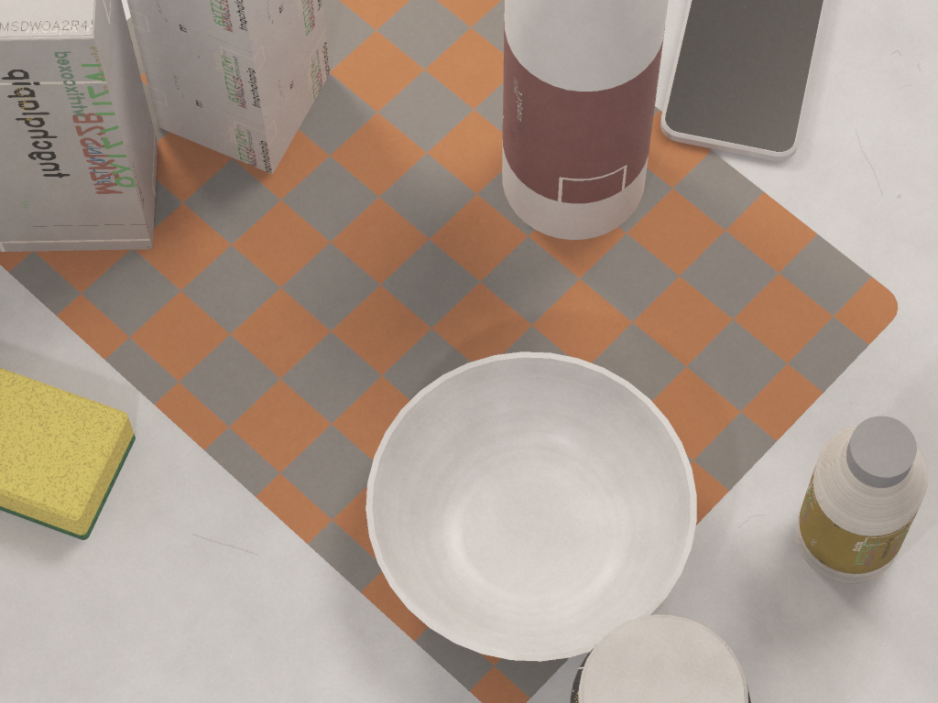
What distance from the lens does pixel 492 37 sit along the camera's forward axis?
1288 mm

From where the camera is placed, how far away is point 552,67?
3.564 feet

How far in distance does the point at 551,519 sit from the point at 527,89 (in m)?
0.213

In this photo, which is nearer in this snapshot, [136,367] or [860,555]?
[860,555]

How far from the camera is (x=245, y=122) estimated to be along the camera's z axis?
1.212 m

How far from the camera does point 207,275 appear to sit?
48.35 inches

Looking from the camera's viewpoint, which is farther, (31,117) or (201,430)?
(201,430)

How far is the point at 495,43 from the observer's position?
50.64 inches

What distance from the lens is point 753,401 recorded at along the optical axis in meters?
1.196

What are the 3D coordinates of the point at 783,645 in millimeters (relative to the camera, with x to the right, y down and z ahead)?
(152, 143, 1143)

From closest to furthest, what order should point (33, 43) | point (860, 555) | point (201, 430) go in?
point (33, 43) → point (860, 555) → point (201, 430)

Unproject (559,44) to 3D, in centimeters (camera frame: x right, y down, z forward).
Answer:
(4.1, -13.9, 106.7)

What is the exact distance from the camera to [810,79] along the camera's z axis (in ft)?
4.158

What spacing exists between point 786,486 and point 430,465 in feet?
0.584

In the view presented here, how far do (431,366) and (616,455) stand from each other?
0.356 feet

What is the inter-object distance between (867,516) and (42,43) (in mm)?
430

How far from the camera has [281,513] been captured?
117.3cm
